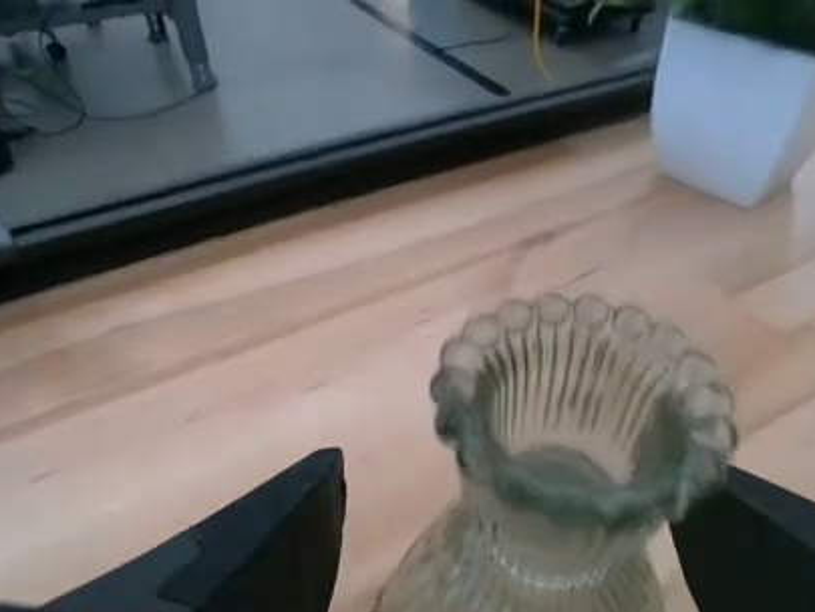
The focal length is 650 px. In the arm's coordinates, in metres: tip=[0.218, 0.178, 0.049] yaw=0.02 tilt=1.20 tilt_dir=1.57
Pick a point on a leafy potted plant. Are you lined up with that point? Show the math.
Leafy potted plant: at (765, 59)
Going straight down, the gripper lands at: (512, 481)
Gap right in the image ≈ 0.106 m
Gap up in the image ≈ 0.188 m
Image right, in the arm's axes = (cos(yaw), sin(yaw)) = (cos(0.02), sin(0.02)) = (1.000, 0.020)
Image up, in the arm's axes = (-sin(yaw), cos(yaw)) = (-0.020, 1.000)
Move = gap right × image right + gap up × image up = 0.106 × (1.000, 0.020) + 0.188 × (-0.020, 1.000) = (0.102, 0.190) m
New position = tip + move = (0.218, 0.178) + (0.102, 0.190) = (0.320, 0.368) m
Distance to move = √(0.102² + 0.190²) = 0.216 m
Lined up (within 0.02 m)? 0.216 ≥ 0.02, so no
